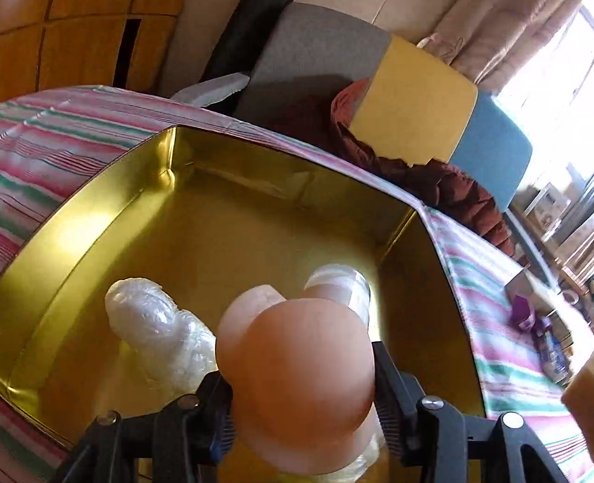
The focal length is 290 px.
- the point at (333, 62) camera depth (inches): 31.7
- foreground pick, the point at (349, 106) vs the point at (386, 247): point at (386, 247)
- lens-to-point at (506, 75) distance (inches): 30.4
- the point at (229, 367) distance from viewpoint (inches): 3.3
- the point at (133, 172) depth (inches): 8.1
- range to the point at (412, 241) (inches): 10.7
